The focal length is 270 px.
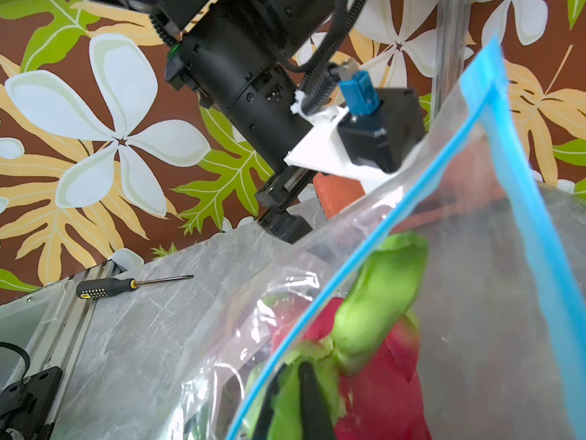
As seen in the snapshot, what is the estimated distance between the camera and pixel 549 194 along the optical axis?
405 mm

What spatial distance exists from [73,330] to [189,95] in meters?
0.380

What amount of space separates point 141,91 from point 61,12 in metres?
0.113

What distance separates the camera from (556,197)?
39.7cm

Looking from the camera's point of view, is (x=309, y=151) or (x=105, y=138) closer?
(x=309, y=151)

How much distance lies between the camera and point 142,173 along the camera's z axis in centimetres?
47.0

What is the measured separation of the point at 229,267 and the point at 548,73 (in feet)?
1.797

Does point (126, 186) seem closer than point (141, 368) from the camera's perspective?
No

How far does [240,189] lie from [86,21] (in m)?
0.311

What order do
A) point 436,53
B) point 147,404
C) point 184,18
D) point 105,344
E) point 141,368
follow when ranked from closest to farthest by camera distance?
1. point 184,18
2. point 147,404
3. point 141,368
4. point 105,344
5. point 436,53

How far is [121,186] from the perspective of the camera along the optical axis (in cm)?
46.8

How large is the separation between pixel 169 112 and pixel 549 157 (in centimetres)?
61.0

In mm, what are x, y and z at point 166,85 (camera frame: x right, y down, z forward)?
(-194, -192, 418)

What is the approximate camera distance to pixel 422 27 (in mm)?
506

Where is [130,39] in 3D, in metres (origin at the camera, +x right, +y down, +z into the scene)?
(-0.226, -0.233, 0.378)

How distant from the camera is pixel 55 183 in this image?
1.420 ft

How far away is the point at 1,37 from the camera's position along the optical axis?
13.27 inches

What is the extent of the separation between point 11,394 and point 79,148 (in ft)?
1.042

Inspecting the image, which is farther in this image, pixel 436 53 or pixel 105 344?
pixel 436 53

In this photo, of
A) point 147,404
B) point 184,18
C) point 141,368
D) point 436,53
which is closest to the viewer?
point 184,18

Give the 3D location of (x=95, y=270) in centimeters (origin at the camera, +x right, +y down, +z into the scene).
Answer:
(-37.6, 9.0, 51.5)

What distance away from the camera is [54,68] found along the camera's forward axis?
14.45 inches

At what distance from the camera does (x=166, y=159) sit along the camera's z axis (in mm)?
471
